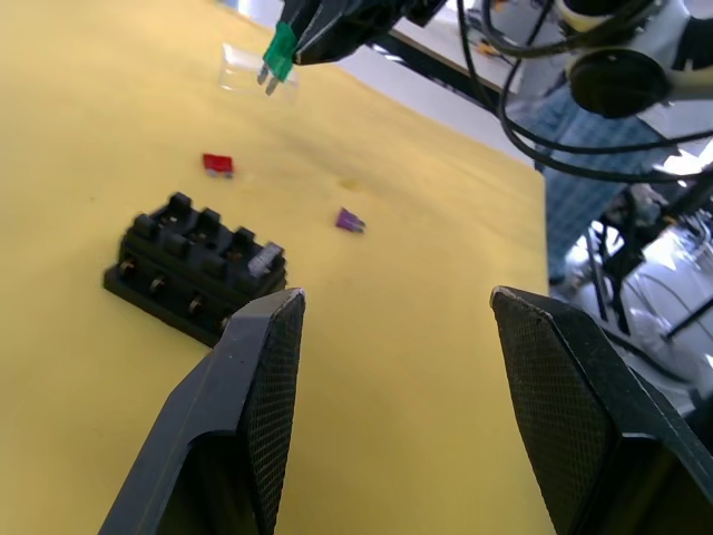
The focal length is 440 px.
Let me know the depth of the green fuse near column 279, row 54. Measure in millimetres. Maybe 145 millimetres.
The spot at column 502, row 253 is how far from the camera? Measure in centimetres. Close to 34.3 centimetres.
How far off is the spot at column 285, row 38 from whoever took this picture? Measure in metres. Estimated at 0.146 metres.
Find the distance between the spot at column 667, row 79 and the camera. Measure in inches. 11.4 inches, roughly.
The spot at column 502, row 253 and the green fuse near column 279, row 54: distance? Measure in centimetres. Roughly 25.0 centimetres.
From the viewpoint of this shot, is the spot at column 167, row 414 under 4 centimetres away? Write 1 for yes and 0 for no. 0
